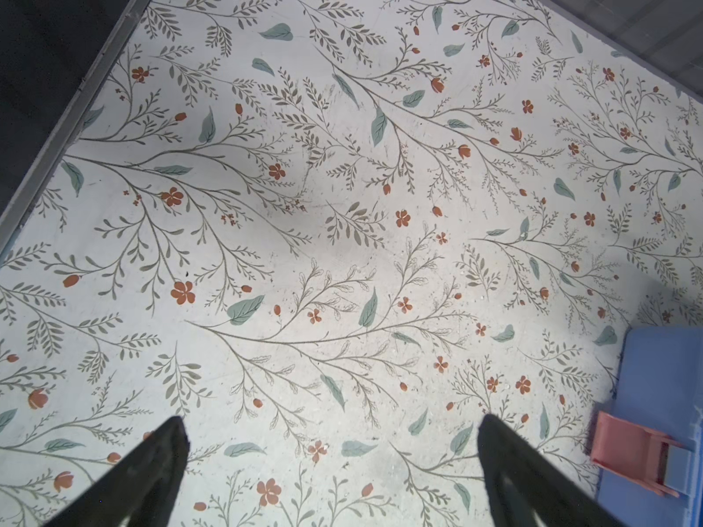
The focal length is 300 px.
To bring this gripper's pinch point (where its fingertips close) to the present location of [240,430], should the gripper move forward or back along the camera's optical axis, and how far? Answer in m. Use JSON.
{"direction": "forward", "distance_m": 0.137}

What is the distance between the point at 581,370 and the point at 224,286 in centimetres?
37.2

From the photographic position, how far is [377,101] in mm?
309

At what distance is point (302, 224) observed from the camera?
0.882 ft

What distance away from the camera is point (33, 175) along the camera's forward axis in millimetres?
251

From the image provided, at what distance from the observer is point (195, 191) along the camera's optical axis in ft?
0.808

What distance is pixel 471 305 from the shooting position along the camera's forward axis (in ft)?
1.005

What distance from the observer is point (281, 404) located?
0.792ft

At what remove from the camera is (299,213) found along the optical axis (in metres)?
0.269

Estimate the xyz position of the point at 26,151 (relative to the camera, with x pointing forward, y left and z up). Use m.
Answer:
(0.244, 0.290, 0.093)

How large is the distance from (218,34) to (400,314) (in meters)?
0.300

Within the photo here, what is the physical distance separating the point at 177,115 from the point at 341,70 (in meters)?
0.163

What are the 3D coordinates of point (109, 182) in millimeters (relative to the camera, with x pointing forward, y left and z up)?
(228, 198, 61)

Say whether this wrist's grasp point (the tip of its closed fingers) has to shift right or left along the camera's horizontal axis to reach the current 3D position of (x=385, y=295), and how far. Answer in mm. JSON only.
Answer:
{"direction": "right", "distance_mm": 39}

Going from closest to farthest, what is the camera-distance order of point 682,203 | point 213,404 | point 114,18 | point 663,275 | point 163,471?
point 163,471, point 213,404, point 114,18, point 663,275, point 682,203

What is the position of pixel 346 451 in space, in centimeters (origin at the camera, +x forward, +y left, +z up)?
(25.1, 0.5, -14.8)

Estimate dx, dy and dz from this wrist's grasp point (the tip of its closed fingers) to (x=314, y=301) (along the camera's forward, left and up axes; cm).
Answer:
(16.8, 2.6, 1.9)

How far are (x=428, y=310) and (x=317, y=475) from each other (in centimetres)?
16.5

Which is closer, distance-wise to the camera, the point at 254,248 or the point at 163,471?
the point at 163,471

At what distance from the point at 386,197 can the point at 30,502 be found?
0.351 meters

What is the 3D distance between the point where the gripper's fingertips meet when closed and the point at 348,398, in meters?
0.174

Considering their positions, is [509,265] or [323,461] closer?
[323,461]

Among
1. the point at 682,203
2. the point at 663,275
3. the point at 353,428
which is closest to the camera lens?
the point at 353,428

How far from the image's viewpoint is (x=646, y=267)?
0.380m

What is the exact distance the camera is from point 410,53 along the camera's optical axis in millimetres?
328

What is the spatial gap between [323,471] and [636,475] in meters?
0.293

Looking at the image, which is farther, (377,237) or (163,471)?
(377,237)
